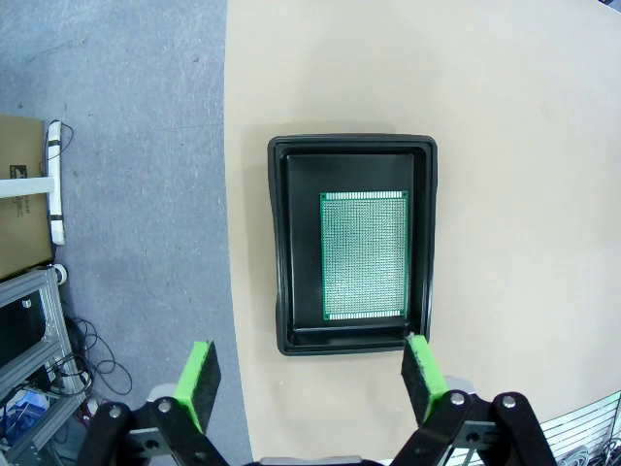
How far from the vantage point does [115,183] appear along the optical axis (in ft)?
3.819

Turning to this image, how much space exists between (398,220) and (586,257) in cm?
25.6

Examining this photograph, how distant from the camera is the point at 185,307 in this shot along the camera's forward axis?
1255mm

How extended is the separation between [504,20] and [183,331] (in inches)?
53.24

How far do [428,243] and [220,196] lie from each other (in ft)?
3.277

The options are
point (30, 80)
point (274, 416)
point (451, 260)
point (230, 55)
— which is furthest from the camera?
point (30, 80)

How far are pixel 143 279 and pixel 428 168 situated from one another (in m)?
1.228

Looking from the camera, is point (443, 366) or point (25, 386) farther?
point (25, 386)

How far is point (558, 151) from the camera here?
306 mm

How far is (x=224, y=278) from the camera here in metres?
1.236

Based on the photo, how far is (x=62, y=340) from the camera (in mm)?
1129

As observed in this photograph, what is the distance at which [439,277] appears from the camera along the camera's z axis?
32.4cm

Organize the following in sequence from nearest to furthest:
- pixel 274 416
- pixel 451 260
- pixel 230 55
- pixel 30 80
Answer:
pixel 230 55 → pixel 451 260 → pixel 274 416 → pixel 30 80

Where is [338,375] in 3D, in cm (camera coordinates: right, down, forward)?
(2.8, 14.0, 33.9)

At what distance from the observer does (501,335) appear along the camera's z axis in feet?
1.113

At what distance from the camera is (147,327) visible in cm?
126.8

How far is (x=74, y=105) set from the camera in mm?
1099

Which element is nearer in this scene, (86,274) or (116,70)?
(116,70)

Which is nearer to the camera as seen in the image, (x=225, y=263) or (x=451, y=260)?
(x=451, y=260)

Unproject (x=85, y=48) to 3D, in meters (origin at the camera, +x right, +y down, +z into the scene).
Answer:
(-0.910, -0.766, 1.057)

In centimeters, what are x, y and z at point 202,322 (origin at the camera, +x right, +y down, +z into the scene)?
(-41.4, 32.4, 126.7)

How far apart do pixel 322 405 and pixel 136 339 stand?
1.207m

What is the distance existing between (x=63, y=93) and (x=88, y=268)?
73.1 centimetres
